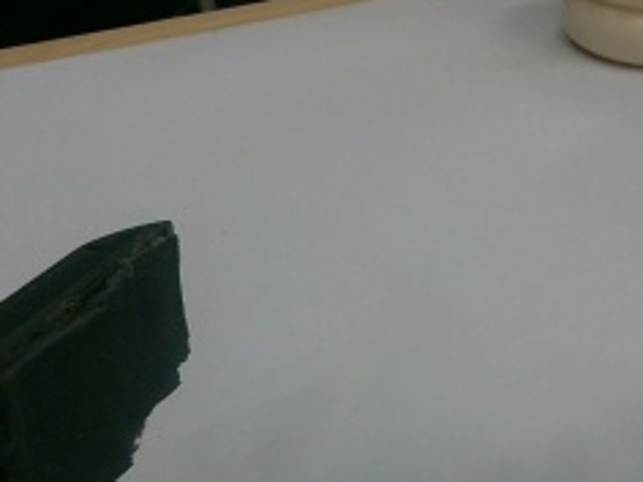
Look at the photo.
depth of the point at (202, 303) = 0.218m
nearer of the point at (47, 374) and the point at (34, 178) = the point at (47, 374)
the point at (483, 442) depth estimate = 0.162m
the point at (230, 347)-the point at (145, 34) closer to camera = the point at (230, 347)
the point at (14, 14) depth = 1.627m
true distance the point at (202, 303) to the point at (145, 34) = 0.327m
